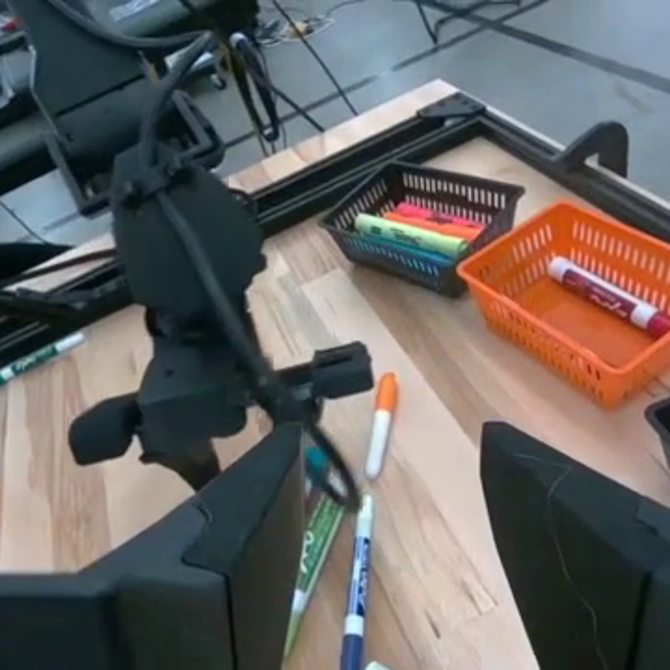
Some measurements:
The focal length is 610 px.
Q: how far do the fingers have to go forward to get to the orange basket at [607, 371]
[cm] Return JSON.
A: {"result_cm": 23.5}
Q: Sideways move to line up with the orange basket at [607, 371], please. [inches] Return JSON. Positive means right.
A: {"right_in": 6.0}
